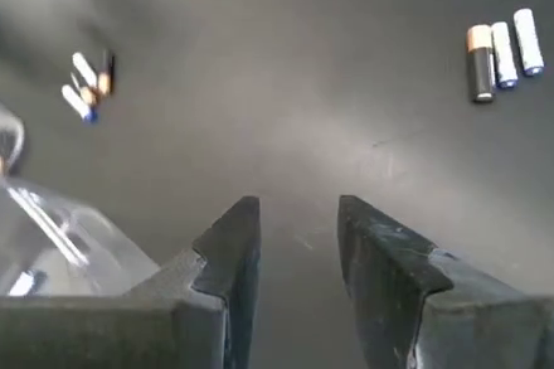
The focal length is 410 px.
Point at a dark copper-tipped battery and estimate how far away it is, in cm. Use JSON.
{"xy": [480, 34], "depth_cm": 26.3}
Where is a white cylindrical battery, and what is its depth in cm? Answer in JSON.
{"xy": [71, 96], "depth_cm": 38.2}
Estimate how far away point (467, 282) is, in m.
0.06
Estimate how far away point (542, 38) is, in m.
0.26
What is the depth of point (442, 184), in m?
0.26
